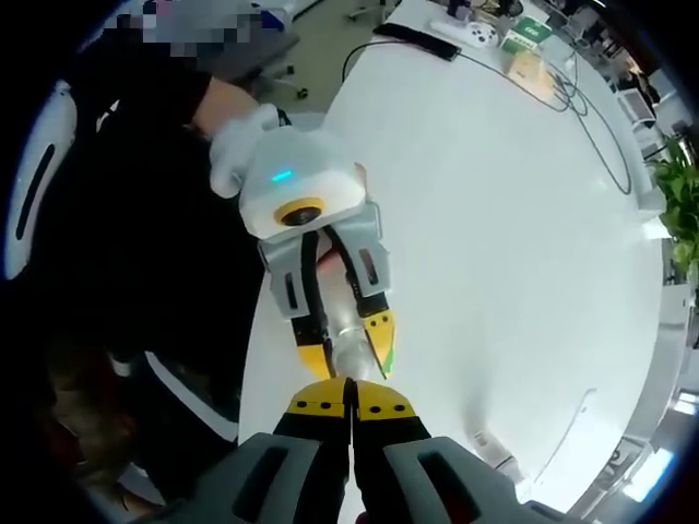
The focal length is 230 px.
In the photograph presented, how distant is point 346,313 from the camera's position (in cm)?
23.3

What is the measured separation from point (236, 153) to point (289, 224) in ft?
0.167

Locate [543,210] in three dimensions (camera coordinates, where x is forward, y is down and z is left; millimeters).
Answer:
(249, -87, -264)

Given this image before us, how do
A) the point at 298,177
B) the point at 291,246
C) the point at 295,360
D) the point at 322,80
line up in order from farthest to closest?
the point at 322,80, the point at 295,360, the point at 291,246, the point at 298,177

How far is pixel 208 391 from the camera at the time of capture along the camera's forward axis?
26.3 centimetres

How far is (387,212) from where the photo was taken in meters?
0.241

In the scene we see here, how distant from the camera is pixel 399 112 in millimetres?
251

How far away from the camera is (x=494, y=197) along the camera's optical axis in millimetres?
247

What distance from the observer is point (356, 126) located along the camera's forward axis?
248 mm

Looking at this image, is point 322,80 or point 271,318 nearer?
point 271,318

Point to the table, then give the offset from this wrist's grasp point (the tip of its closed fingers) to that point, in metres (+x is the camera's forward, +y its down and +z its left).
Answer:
(492,218), offset (0.117, -0.118, -0.149)

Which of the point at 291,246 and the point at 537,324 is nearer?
the point at 291,246

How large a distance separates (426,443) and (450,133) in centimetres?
32.1

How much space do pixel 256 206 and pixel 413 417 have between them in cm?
11.5

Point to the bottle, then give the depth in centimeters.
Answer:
(345, 345), 16.9 centimeters

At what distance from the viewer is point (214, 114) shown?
0.226 meters

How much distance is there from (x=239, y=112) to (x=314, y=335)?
295 mm

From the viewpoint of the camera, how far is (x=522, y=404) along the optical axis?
9.00 inches

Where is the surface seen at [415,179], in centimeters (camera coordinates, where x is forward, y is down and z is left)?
(24.5, -10.3, -6.4)

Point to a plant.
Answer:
(683, 207)
